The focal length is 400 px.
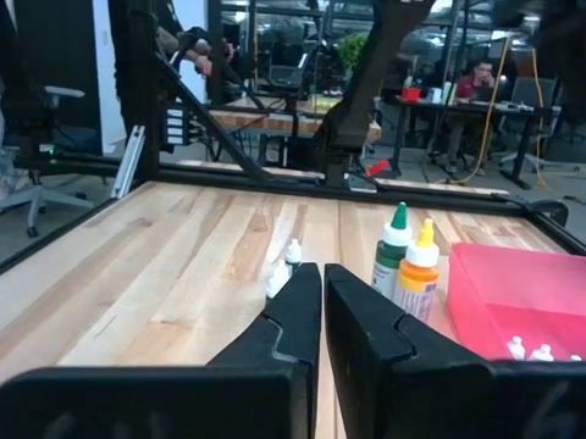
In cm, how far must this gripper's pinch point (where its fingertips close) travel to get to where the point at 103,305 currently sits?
35.1

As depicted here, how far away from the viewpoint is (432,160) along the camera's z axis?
4.373 m

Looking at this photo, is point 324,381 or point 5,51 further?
point 5,51

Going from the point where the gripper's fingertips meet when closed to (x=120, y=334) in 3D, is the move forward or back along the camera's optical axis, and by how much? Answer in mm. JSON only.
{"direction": "forward", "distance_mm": 244}

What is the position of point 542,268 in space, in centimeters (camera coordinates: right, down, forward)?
(27.3, 5.4, 43.2)

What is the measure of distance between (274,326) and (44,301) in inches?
15.87

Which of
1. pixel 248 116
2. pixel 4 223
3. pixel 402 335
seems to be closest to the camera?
pixel 402 335

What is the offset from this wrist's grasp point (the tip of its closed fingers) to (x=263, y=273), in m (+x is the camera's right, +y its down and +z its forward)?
(-0.046, 0.047, 0.368)

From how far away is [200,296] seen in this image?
1.375 feet

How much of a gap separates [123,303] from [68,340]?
0.066 m

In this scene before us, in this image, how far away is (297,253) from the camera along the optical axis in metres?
0.457

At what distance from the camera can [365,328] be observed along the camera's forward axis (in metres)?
0.071

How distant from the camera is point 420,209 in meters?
0.747

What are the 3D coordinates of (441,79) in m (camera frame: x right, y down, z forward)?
(1.454, -1.369, 3.879)

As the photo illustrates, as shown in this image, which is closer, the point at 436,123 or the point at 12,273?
the point at 12,273

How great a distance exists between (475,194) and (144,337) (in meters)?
0.692

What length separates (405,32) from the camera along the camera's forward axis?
558 millimetres

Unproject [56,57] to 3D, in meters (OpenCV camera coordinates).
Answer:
(-1.801, -1.234, 2.993)

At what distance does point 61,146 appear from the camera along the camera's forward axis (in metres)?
0.844

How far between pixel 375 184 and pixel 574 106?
1.618ft

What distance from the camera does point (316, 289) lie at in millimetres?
88

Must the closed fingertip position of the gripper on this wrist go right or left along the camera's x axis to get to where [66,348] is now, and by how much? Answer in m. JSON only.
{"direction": "left", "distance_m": 0.201}

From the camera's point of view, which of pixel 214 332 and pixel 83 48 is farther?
pixel 83 48

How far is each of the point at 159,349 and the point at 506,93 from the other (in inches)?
176.94

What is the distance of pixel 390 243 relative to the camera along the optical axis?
384 mm

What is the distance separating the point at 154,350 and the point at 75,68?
11.164ft

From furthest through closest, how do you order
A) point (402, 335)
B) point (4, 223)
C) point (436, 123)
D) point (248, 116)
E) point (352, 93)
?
point (436, 123)
point (4, 223)
point (248, 116)
point (352, 93)
point (402, 335)
